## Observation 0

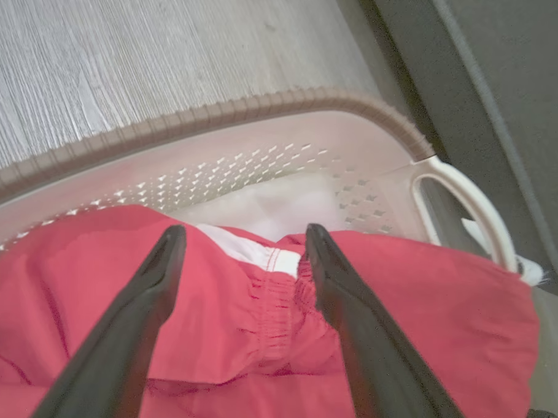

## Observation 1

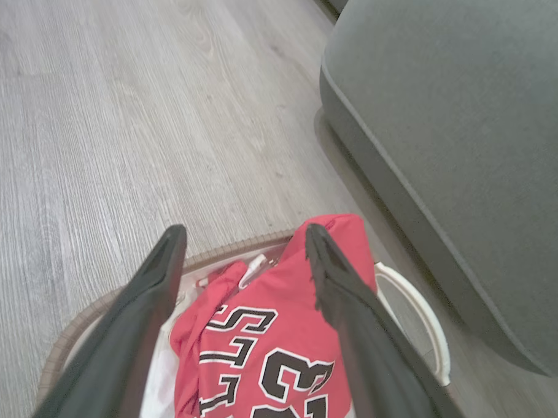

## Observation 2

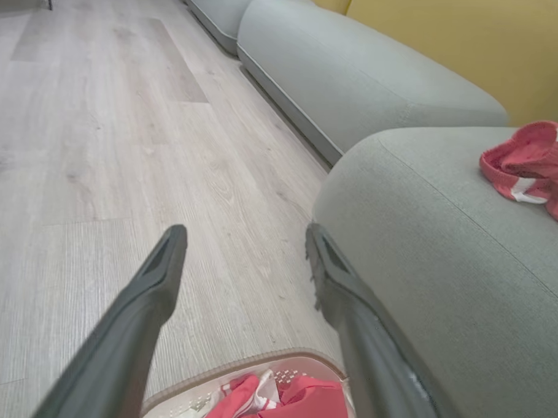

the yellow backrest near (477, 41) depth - 111.7 cm
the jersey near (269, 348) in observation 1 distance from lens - 26.0 cm
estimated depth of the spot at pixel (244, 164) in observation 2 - 95.1 cm
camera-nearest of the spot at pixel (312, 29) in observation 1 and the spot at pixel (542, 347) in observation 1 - the spot at pixel (542, 347) in observation 1
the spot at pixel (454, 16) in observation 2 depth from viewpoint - 118.4 cm
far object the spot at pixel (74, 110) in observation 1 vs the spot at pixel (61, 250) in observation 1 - the spot at pixel (74, 110) in observation 1
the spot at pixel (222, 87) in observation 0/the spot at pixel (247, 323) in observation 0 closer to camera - the spot at pixel (247, 323) in observation 0
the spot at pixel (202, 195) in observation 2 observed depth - 79.6 cm
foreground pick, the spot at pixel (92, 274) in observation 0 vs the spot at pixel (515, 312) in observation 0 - the spot at pixel (92, 274) in observation 0
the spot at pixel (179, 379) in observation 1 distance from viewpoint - 23.4 cm
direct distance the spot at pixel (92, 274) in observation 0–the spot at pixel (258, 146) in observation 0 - 11.5 cm
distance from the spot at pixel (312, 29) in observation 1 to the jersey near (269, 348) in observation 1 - 77.5 cm
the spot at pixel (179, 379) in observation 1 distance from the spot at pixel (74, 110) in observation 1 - 42.6 cm
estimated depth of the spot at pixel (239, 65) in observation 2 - 163.4 cm
